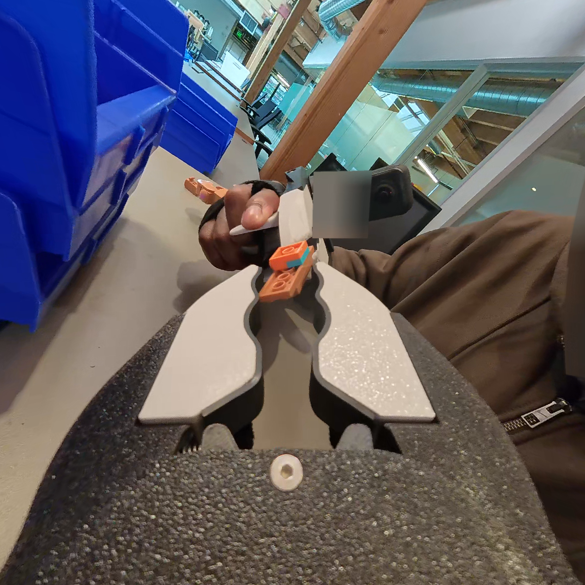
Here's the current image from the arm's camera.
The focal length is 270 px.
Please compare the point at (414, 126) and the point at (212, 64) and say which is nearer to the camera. the point at (414, 126)
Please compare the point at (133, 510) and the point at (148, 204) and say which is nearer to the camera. the point at (133, 510)
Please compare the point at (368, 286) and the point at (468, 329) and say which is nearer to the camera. the point at (468, 329)
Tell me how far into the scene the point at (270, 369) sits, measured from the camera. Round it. 0.27m
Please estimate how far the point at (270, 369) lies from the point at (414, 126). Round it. 3.98m
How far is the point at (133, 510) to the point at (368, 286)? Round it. 0.41m
